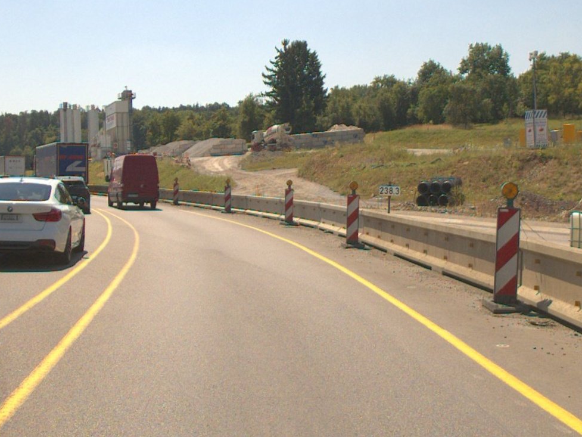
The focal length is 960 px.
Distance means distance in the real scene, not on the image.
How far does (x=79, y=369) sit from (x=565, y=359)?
13.5 feet

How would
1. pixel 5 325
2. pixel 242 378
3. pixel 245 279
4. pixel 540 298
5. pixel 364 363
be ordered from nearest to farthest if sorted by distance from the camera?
pixel 242 378 < pixel 364 363 < pixel 5 325 < pixel 540 298 < pixel 245 279

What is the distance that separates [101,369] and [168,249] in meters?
13.0

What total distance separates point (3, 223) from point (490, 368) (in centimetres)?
983

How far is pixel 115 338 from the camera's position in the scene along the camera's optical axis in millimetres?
8999

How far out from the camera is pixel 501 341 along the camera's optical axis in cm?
935

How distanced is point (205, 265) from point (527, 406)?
1083 cm

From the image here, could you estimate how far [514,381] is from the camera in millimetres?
7509

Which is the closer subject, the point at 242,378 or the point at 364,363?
the point at 242,378

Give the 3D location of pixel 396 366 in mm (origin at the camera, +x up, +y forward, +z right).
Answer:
(-1165, 8022, 869)

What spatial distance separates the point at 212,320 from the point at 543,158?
186 ft

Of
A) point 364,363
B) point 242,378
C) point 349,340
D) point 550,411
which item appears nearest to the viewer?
point 550,411

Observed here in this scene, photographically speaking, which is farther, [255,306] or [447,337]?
[255,306]

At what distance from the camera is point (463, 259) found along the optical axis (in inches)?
608

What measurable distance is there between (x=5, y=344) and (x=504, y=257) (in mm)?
6129

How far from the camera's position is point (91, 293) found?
12.6 meters

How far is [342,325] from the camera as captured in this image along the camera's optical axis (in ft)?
33.8

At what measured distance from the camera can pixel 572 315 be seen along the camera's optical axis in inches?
411

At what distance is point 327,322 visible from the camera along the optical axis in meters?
10.4

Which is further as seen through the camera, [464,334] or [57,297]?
[57,297]

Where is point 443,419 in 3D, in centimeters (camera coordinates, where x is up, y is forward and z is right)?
(-123, 630, 98)

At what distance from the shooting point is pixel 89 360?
26.3 ft

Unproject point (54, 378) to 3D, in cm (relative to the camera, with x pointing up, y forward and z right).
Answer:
(-116, 732, -180)
